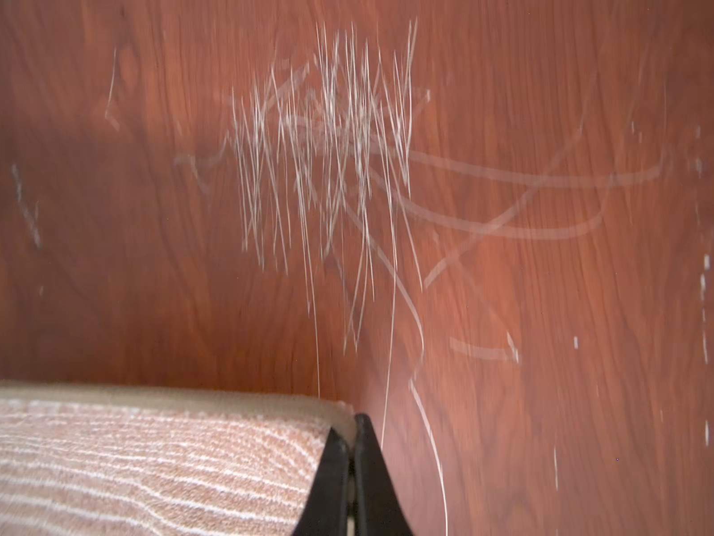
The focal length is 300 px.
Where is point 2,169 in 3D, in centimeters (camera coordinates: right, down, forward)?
(-23.3, -6.1, 19.5)

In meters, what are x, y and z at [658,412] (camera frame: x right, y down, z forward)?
(0.182, 0.081, 0.182)

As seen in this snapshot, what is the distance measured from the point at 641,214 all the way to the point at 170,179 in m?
0.292

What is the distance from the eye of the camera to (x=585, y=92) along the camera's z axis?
0.181 meters

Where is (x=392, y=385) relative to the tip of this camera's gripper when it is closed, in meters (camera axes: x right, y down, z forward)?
(0.021, 0.018, 0.092)

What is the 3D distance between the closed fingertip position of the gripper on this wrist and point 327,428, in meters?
0.011

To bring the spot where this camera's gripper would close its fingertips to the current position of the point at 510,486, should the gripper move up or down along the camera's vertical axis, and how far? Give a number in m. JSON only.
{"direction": "down", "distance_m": 0.075}

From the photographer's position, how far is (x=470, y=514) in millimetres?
187

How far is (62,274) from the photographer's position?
7.68 inches

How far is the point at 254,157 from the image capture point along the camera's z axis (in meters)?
0.189

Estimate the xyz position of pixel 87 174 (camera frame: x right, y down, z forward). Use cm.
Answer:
(-17.5, -5.6, 19.3)

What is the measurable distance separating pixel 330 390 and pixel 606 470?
17.3 cm

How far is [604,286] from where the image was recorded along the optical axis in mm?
182

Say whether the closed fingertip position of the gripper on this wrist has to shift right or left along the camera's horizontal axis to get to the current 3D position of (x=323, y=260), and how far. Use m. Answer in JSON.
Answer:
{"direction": "left", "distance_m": 0.022}

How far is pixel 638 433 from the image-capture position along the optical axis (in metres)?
0.183

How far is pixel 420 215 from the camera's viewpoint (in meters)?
0.185

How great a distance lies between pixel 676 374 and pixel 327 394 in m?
0.211

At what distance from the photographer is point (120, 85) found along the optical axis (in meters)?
0.191

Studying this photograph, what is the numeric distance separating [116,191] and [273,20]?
0.470 ft

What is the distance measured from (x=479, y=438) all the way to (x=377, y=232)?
0.134m

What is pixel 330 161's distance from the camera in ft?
0.613

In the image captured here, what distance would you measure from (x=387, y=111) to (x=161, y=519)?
24.9 cm
